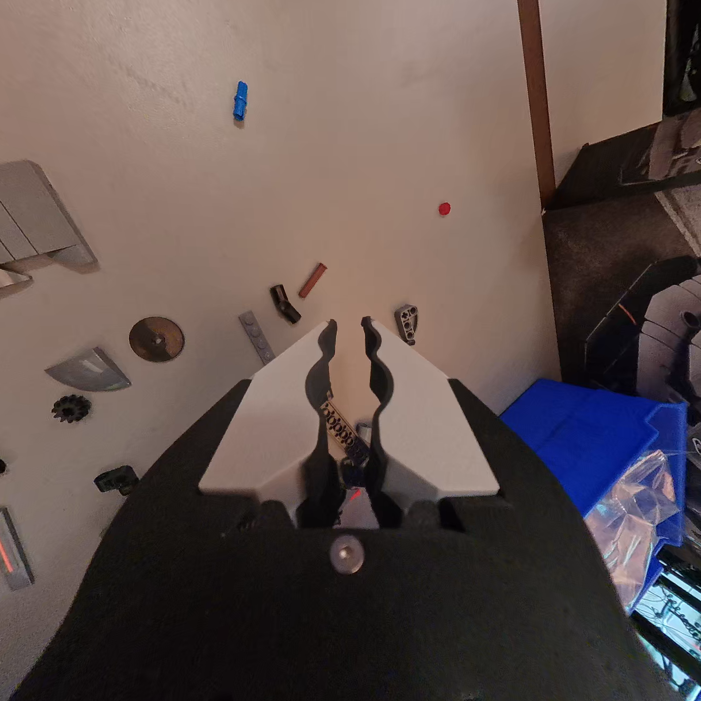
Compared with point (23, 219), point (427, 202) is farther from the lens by 8.4cm.
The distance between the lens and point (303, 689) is 3.7cm.
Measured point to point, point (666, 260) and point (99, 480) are 36.8cm apart.
